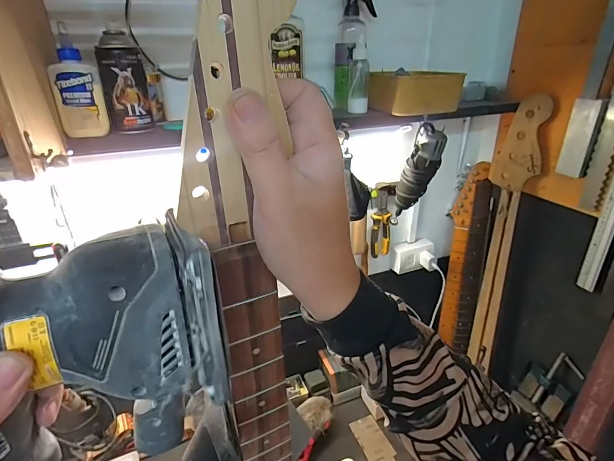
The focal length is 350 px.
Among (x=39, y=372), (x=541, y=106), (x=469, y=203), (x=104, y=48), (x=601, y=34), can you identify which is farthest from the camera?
(x=469, y=203)

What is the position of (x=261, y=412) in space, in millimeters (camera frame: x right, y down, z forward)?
(-39, 157, 306)

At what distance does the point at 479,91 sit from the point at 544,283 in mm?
491

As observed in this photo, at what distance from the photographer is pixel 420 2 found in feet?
2.565

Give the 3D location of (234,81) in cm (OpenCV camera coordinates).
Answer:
(-4.2, -8.6, 20.4)

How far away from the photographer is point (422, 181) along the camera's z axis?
74.5 centimetres

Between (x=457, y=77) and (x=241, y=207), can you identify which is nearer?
(x=241, y=207)

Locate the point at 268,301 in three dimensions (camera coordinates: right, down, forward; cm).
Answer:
(-2.8, 5.2, 26.2)

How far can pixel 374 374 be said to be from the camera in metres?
0.268

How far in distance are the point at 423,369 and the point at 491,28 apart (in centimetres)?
94.2

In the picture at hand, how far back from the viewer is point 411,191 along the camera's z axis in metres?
0.771

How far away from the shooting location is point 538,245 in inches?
33.39

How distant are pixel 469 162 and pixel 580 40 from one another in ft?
1.214

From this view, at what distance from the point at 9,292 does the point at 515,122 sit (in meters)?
0.951

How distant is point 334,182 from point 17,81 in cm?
39.6

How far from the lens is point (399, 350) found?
0.865 ft

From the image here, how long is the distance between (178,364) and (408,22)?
874 mm

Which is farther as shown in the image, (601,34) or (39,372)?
(601,34)

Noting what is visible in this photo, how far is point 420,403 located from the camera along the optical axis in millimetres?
277

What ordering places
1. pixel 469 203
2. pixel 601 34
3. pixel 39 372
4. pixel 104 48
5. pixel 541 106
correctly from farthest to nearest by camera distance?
pixel 469 203, pixel 541 106, pixel 601 34, pixel 104 48, pixel 39 372

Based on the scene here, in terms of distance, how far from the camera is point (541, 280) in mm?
859

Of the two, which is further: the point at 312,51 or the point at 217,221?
the point at 312,51

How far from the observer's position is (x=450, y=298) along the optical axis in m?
1.068
